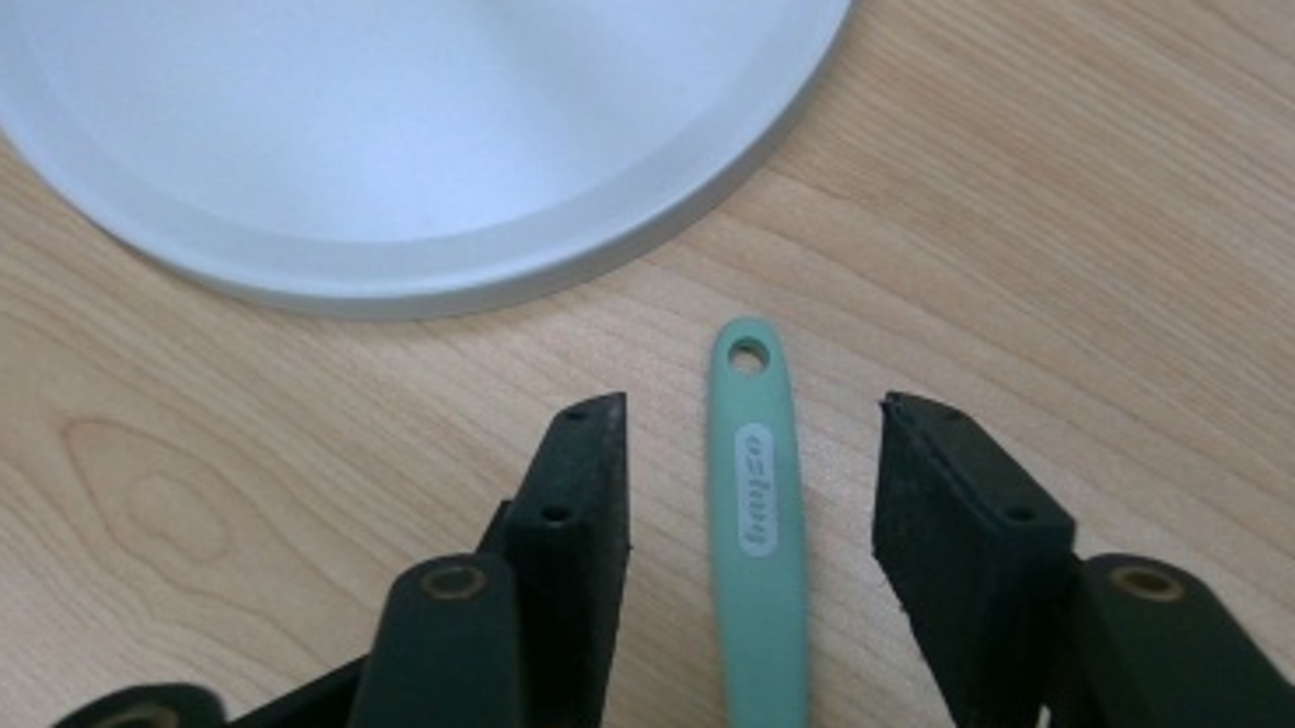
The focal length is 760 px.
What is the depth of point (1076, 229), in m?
0.159
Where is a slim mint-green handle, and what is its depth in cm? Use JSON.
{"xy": [757, 565], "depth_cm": 13.8}
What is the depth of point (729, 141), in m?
0.154
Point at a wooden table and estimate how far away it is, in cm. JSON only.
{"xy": [1181, 215], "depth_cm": 15.9}
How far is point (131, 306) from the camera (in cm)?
16.0
